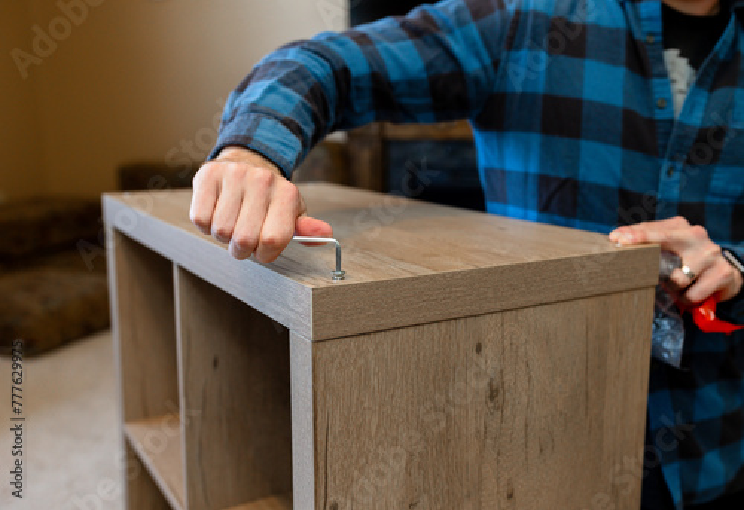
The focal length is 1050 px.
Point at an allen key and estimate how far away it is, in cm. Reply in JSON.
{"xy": [338, 253], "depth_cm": 87.7}
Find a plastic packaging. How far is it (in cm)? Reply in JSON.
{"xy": [667, 330], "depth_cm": 113.8}
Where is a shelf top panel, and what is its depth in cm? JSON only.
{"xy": [390, 259], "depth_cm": 93.6}
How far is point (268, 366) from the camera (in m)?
1.194
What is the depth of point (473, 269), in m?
0.895
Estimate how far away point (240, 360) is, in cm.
117.3
